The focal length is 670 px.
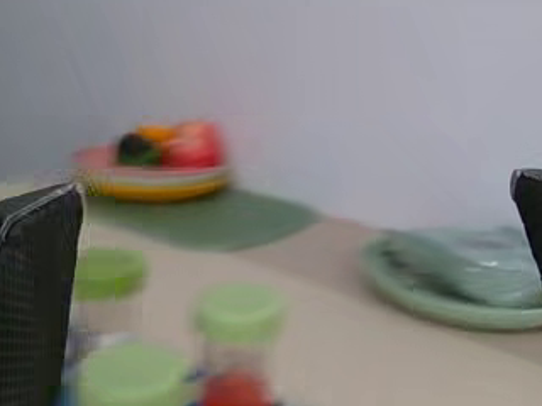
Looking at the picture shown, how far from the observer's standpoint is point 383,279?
566mm

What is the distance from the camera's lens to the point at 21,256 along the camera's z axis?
76 mm

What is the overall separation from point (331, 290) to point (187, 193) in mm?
280

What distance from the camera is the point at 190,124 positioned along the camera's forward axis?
87.2 cm

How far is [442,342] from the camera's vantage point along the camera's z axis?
0.503m

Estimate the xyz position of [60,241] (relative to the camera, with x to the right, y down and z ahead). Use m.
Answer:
(-0.029, 0.005, 0.091)

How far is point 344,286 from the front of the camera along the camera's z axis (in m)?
0.594

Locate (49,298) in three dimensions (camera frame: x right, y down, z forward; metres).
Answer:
(-0.028, 0.012, 0.085)

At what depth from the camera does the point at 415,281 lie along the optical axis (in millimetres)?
571

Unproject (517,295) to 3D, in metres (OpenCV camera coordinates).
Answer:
(0.182, 0.068, 0.503)

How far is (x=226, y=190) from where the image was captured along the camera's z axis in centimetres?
88.1

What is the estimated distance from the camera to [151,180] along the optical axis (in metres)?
0.778

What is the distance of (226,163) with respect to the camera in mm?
888
